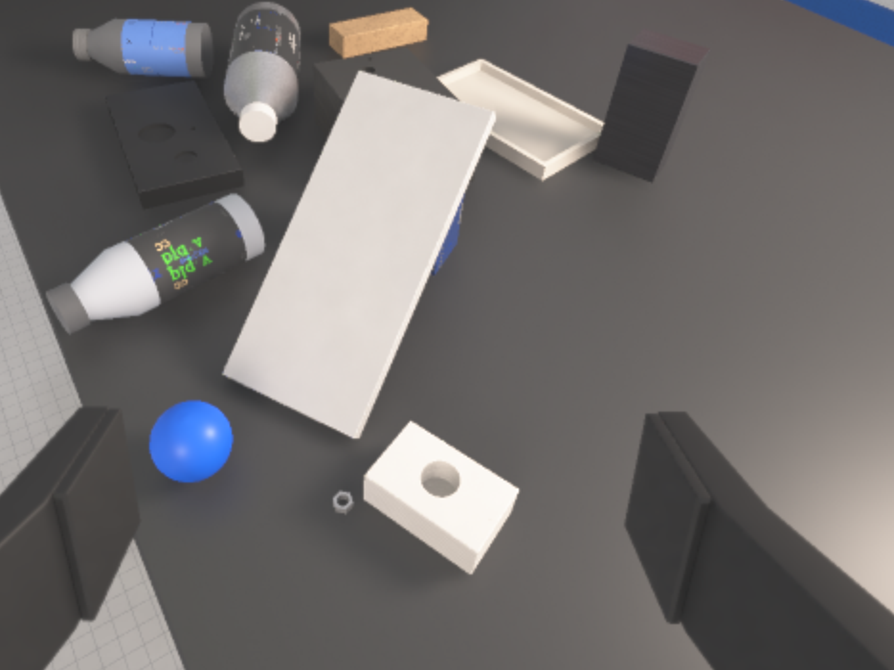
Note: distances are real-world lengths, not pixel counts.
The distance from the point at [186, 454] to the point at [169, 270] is 0.14 m.
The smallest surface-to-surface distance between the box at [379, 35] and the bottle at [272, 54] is 0.05 m.
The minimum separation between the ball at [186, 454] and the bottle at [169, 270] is 0.09 m.
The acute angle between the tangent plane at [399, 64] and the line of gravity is 90 deg.
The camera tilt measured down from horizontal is 49 deg.
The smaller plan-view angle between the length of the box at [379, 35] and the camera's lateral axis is 34 deg.
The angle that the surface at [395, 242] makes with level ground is 37 deg.
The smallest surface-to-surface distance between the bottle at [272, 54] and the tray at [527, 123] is 0.11 m.
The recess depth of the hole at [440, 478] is 0.02 m.
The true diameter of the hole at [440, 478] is 0.02 m.
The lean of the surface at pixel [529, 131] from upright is 90 deg.
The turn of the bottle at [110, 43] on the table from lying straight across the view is 3 deg.
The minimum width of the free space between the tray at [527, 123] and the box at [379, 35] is 0.09 m.
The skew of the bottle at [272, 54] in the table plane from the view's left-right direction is 82 deg.
